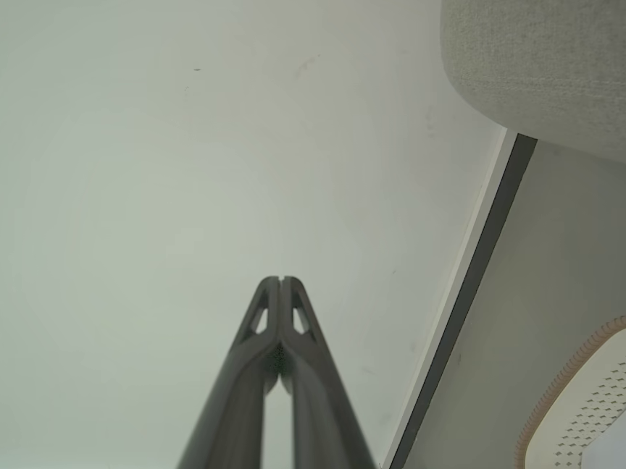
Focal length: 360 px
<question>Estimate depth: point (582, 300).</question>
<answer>21.8 inches</answer>
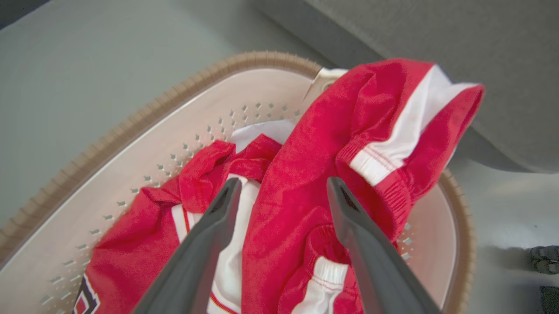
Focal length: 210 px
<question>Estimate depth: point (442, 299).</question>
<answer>5.4 inches</answer>
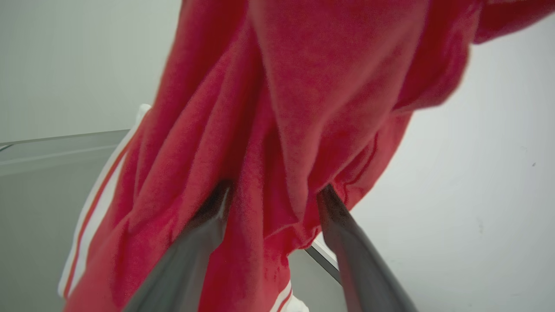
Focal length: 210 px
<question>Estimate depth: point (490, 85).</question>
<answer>15.8 inches</answer>
